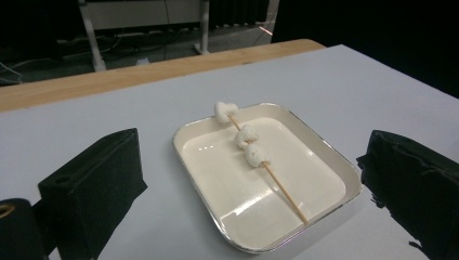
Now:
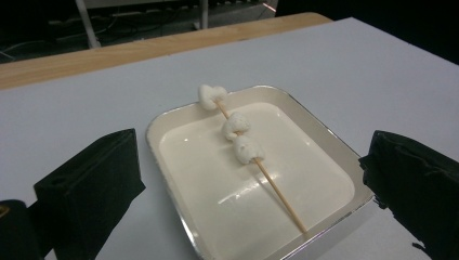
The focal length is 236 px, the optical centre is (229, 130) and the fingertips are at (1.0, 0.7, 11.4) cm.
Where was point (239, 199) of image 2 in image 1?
[251, 195]
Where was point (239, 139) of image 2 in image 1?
[250, 146]
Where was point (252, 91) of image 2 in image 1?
[258, 108]
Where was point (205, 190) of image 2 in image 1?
[222, 188]
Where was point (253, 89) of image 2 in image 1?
[259, 106]
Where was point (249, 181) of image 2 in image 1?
[259, 181]
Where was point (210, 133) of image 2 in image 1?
[224, 142]
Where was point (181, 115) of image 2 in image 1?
[199, 127]
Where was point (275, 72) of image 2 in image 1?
[277, 92]
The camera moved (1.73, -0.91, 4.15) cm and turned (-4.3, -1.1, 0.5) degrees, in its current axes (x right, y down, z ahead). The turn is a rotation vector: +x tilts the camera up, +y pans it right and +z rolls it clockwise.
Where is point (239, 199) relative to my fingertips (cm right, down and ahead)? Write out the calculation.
Match in image 1: (251, 195)
Lens distortion: small
With the camera's turn undone = (251, 195) rotated by (4.3, 1.1, -0.5) degrees = (256, 176)
Parallax in y = 176 - 199 = -23 px
Pixels from centre = 176 - 130 = 46 px
Depth = (focal length * move down - pixels from centre * move ahead) / parallax = (236 * (-0.91) - 46 * 4.15) / (-23) = (-214.76 - 190.9) / (-23) = -405.66 / (-23) = 17.6 cm
Right of the camera = (x - centre x) * depth / focal length = (239 - 229) * 17.6 / 236 = 0.7 cm
Down from the camera = (y - centre y) * depth / focal length = (199 - 130) * 17.6 / 236 = 5.1 cm
From the fingertips = (right, down, depth) - fingertips = (0.7, 5.1, 17.6) - (1.0, 0.7, 11.4) = (-0.3, 4.4, 6.2) cm
Between the fingers? no
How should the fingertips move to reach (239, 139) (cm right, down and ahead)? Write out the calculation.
Match in image 1: (250, 146)
Lens distortion: small
With the camera's turn undone = (250, 146) rotated by (4.3, 1.1, -0.5) degrees = (255, 128)
Parallax in x = 255 - 239 = 16 px
Pixels from centre = 255 - 229 = 26 px
Depth = (focal length * move right - pixels from centre * move ahead) / parallax = (236 * 1.73 - 26 * 4.15) / 16 = (408.28 - 107.9) / 16 = 300.38 / 16 = 18.8 cm
Right of the camera = (x - centre x) * depth / focal length = (239 - 229) * 18.8 / 236 = 0.8 cm
Down from the camera = (y - centre y) * depth / focal length = (139 - 130) * 18.8 / 236 = 0.7 cm
From the fingertips = (right, down, depth) - fingertips = (0.8, 0.7, 18.8) - (1.0, 0.7, 11.4) = (-0.2, 0.0, 7.4) cm
Between the fingers? no
